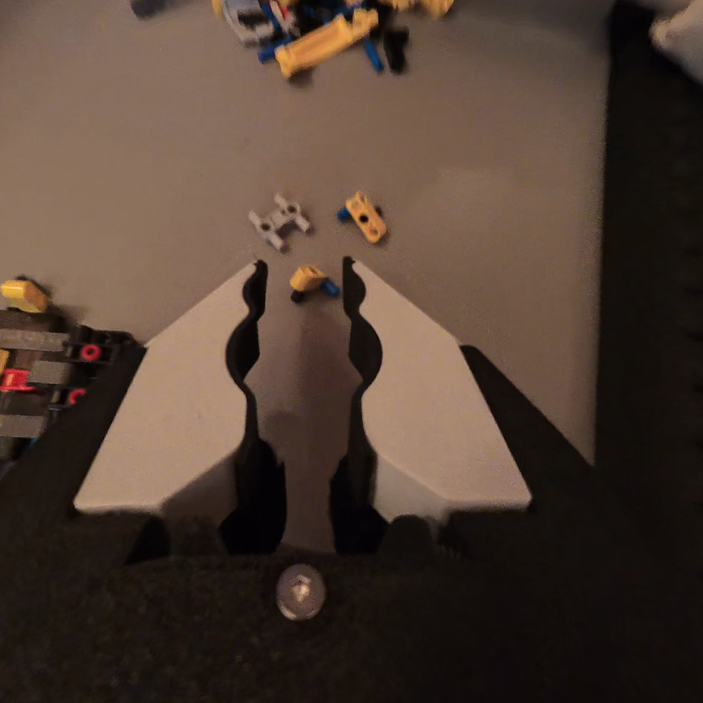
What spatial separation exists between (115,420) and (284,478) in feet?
0.31

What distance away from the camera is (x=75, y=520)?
0.198 feet

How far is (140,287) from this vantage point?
176 millimetres

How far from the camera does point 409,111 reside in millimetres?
231

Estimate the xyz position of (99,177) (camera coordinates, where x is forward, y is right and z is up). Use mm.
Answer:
(190, -129, 89)

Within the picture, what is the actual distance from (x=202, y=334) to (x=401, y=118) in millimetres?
197

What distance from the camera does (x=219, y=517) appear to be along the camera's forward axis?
7.4 centimetres

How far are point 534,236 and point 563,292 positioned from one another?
32 mm

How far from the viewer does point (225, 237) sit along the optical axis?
0.19 metres

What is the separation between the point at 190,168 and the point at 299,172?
57mm

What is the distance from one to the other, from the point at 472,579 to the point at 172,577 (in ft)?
0.12

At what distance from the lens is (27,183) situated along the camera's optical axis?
18.3cm

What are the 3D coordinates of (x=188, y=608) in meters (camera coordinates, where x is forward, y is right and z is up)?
(0.050, -0.019, -0.029)

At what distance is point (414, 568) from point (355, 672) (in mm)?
13

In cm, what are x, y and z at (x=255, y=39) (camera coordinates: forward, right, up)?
(23.1, -6.0, 19.5)

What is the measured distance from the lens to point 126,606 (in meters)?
0.05

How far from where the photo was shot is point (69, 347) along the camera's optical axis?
0.14 m

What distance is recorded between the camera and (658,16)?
24.8 cm
